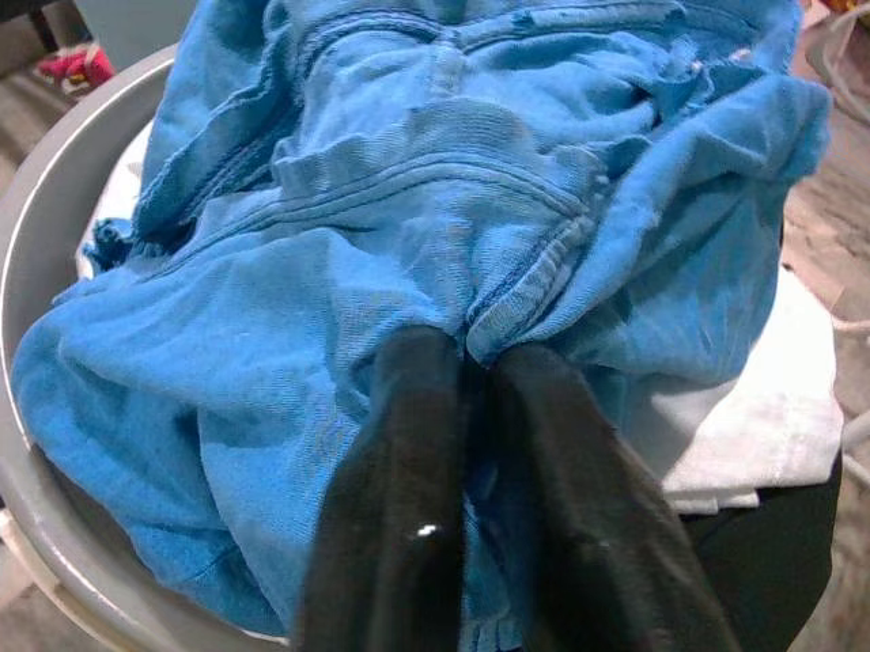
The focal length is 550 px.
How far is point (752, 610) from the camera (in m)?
0.173
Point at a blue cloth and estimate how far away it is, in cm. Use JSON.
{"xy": [499, 173], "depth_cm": 10.6}
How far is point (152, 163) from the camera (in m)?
0.194
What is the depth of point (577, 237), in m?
0.105
